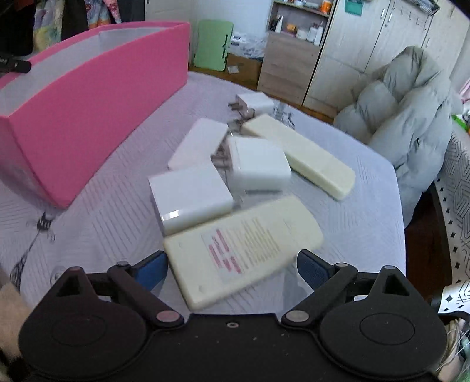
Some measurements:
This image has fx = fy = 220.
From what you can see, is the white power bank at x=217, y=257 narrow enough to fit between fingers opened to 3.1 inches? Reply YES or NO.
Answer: YES
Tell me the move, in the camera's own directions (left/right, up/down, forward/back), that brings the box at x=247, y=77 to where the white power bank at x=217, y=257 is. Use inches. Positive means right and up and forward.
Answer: (-6.4, -50.6, -68.6)
